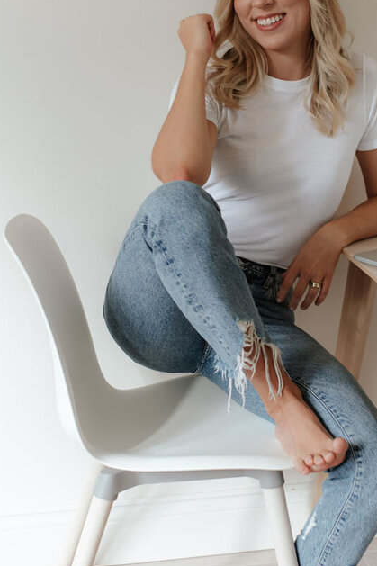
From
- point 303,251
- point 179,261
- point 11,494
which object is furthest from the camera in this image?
point 11,494

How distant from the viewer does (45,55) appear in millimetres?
1664

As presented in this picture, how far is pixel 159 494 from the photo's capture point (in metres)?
1.90

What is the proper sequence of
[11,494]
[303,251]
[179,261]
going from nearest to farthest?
[179,261] < [303,251] < [11,494]

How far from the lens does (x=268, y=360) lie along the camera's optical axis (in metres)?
1.34

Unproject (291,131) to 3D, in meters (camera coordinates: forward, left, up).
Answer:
(1.63, -0.19, 0.28)

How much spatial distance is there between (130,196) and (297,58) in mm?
417

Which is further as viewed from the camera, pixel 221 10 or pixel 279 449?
pixel 221 10

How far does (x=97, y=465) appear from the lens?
1726 millimetres

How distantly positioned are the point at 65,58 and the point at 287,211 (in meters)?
0.50

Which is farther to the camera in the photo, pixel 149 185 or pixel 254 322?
pixel 149 185

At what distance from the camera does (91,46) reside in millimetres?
1671

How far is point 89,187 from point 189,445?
0.59 meters

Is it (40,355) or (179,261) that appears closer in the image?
(179,261)

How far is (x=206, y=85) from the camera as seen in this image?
159 cm

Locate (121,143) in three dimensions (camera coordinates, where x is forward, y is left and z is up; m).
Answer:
(1.73, 0.13, 0.27)

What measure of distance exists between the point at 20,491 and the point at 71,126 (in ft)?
2.45

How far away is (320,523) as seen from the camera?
4.51 feet

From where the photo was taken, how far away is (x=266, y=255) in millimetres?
1658

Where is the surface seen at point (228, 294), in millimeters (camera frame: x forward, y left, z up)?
(1307, -58, -17)

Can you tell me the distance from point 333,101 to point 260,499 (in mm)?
860

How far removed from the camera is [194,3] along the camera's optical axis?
168 centimetres

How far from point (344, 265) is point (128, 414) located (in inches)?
22.9
